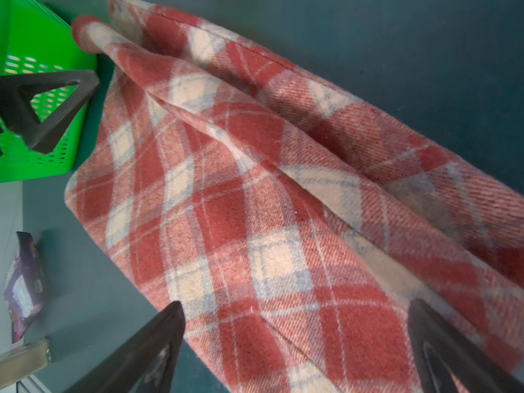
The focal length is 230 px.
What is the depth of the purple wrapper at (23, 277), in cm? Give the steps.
Physical size ≈ 17.3 cm
Edges: (20, 232), (27, 330)
Size in the image = √((27 − 20)² + (330 − 232)²) = 98 px
Distance = focal length × physical size / size in the image = 230 × 17.3 / 98 = 40.6 cm
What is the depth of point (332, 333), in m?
0.139
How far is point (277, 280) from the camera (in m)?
0.157
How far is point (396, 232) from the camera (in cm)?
10.8
